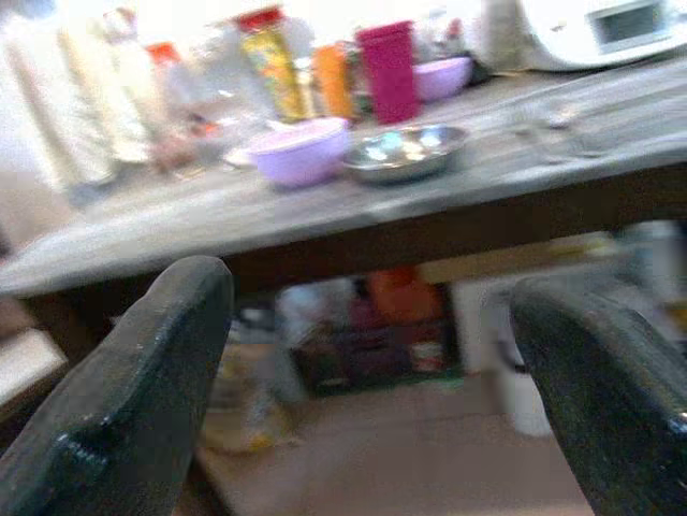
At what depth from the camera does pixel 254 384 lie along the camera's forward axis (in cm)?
99.7

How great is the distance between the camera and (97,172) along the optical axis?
1087 millimetres

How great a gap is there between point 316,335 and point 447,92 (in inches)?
23.33

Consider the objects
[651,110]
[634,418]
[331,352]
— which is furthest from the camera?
[331,352]

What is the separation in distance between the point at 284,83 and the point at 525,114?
55.1 centimetres

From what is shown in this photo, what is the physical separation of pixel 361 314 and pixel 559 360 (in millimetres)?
894

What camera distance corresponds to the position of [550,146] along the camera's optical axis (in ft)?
1.560

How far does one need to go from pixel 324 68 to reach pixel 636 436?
0.915 metres

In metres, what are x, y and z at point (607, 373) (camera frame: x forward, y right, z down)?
(0.068, 0.040, 0.018)

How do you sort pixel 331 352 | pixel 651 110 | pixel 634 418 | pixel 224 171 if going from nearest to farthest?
1. pixel 634 418
2. pixel 651 110
3. pixel 224 171
4. pixel 331 352

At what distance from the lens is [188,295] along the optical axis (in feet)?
0.257

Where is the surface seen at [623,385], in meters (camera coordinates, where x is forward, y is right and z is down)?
(0.064, 0.041, 0.019)

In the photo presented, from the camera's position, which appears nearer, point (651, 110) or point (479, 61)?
point (651, 110)

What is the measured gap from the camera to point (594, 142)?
45.9 cm

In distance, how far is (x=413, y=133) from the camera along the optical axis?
57.3 cm

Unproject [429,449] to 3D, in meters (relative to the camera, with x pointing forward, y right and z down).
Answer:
(0.868, 0.162, 0.382)

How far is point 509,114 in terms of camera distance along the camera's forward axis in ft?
2.032

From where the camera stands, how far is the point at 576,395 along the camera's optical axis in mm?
76

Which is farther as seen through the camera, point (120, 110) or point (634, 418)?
point (120, 110)

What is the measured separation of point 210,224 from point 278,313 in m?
0.412

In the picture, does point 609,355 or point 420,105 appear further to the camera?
point 420,105

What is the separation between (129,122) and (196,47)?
0.252 metres

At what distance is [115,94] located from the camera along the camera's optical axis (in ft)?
3.390
